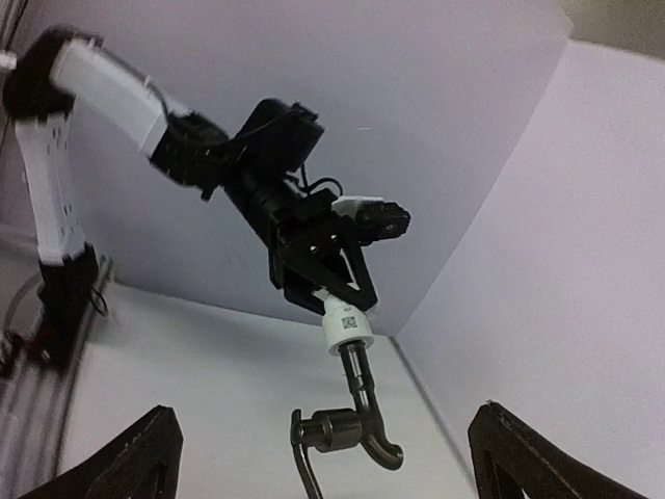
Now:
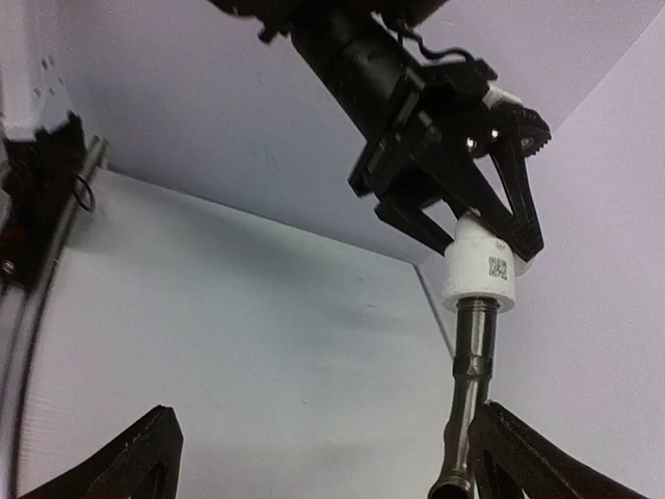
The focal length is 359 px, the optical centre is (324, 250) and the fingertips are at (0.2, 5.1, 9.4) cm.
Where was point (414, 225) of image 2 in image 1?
[307, 304]
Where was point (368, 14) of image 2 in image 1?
[266, 169]
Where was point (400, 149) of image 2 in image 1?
[279, 258]
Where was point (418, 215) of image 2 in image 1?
[309, 297]
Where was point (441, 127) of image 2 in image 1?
[292, 242]
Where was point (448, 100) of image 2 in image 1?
[298, 224]
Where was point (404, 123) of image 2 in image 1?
[278, 242]
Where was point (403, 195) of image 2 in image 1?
[293, 285]
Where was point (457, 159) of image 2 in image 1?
[308, 259]
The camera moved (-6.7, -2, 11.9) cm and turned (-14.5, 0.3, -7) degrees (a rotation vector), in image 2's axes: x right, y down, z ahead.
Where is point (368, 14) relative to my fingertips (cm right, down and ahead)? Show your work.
In image 1: (266, 169)
Lens distortion: too large to triangulate
Depth ≈ 19.6 cm
Right of the camera ≈ 2.8 cm
Down from the camera ≈ -15.2 cm
Offset = (right, down, depth) - fingertips = (2.8, -15.2, 19.6) - (0.2, 5.1, 9.4) = (2.6, -20.3, 10.2) cm
Between the fingers? no
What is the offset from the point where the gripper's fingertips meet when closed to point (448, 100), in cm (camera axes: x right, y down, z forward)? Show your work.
In image 1: (298, 224)
Lens distortion: too large to triangulate
Depth ≈ 16.2 cm
Right of the camera ≈ 6.2 cm
Down from the camera ≈ -7.5 cm
Offset = (right, down, depth) - fingertips = (6.2, -7.5, 16.2) - (0.2, 5.1, 9.4) = (6.0, -12.6, 6.8) cm
Between the fingers? no
